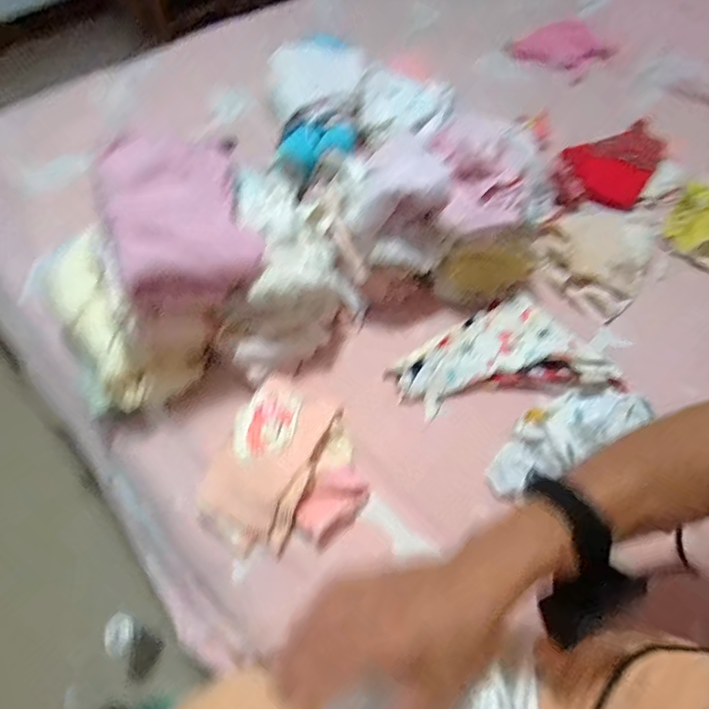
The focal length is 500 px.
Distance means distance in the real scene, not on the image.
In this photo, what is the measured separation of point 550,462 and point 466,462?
9.1 cm

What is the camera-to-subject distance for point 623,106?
3.295 ft

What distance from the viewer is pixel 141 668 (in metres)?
0.802

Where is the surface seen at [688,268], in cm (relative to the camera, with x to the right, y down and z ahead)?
(46.9, -12.0, 70.1)

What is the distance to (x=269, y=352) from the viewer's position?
598mm

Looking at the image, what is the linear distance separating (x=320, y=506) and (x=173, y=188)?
38.5 cm

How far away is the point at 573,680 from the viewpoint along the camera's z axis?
14.50 inches

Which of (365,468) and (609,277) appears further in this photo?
(609,277)

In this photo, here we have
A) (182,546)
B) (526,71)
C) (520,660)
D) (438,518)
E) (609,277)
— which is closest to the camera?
(520,660)

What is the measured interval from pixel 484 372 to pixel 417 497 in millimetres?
173

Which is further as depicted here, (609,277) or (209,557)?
(609,277)

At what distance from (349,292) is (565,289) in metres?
0.298

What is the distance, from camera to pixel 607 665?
0.380 metres

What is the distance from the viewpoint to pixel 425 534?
1.696 ft

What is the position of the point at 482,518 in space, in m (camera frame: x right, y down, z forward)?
(0.131, 0.169, 0.513)

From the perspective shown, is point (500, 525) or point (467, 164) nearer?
point (500, 525)

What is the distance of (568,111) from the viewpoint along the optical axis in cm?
108.1

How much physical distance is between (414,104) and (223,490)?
25.07 inches

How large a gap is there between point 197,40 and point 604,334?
1.312 metres

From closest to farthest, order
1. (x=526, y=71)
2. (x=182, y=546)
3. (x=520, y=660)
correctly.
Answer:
(x=520, y=660)
(x=182, y=546)
(x=526, y=71)

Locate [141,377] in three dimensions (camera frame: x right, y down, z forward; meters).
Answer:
(-0.255, 0.028, 0.598)

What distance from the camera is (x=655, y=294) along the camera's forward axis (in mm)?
698

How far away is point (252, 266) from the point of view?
55.8 centimetres
